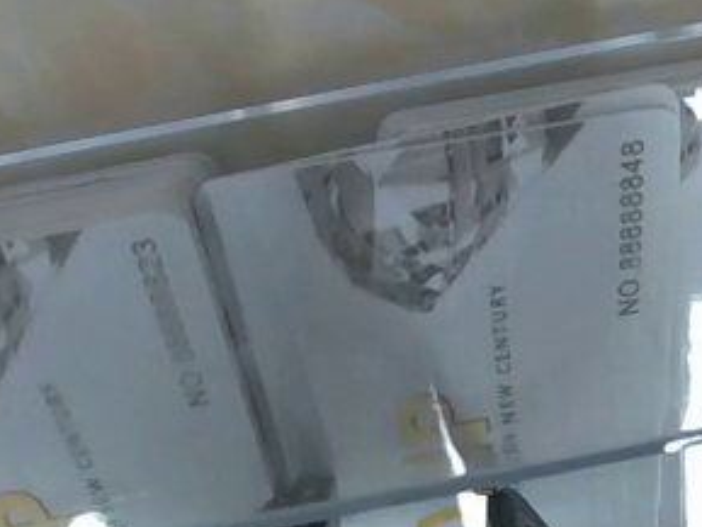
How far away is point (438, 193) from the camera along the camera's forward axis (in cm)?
11.7

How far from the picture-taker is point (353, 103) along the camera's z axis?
0.125 metres

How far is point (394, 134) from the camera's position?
0.118 metres

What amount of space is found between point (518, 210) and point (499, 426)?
3.3 cm

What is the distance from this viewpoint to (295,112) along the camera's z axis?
4.92 inches

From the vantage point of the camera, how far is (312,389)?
131mm

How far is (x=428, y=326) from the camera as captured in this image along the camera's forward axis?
0.418 ft

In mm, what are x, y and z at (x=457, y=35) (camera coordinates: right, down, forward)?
(12, -26, 122)

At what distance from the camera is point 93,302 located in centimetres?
11.7

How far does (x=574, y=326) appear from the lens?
0.426 ft

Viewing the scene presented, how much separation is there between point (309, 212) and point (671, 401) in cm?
5.8

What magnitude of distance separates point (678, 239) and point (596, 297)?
1.2 centimetres

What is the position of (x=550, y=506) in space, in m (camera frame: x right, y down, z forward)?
(0.029, 0.035, 0.149)

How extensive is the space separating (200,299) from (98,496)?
0.033 m

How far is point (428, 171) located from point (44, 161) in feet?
0.145

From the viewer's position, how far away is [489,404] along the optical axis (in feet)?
0.445

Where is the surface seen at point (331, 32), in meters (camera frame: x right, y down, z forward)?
(-0.002, -0.025, 0.120)

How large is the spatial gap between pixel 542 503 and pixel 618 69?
0.202 ft
